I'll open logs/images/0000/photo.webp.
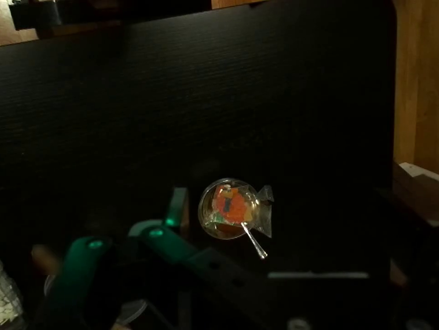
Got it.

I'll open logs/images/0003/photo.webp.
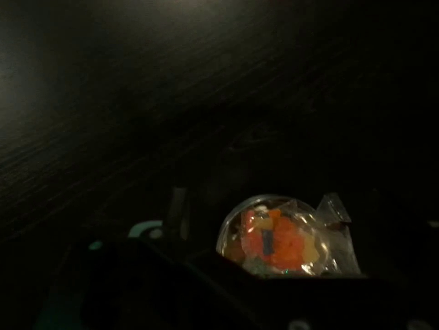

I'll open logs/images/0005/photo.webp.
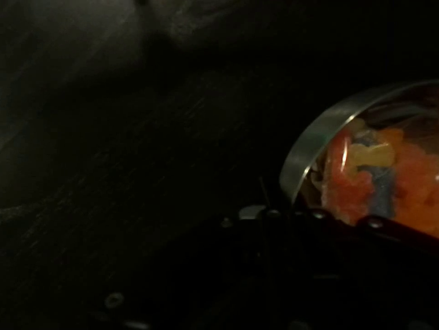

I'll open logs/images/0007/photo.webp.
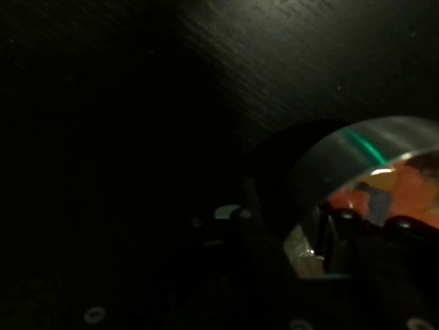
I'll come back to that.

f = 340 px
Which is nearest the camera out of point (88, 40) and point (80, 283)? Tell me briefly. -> Of point (88, 40) and point (80, 283), the one in front from the camera's view is point (88, 40).
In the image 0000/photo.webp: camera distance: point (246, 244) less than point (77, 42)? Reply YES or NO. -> NO
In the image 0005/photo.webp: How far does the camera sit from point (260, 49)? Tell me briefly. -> Point (260, 49) is at a depth of 0.215 meters.
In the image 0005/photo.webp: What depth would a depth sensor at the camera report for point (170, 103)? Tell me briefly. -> From the lens, point (170, 103) is about 0.206 meters away.
